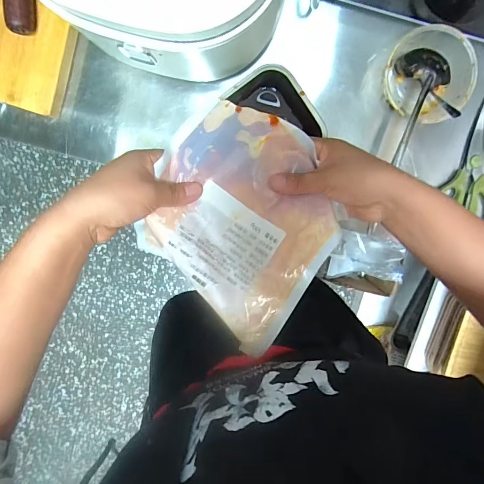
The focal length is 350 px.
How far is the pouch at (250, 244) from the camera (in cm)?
34.2
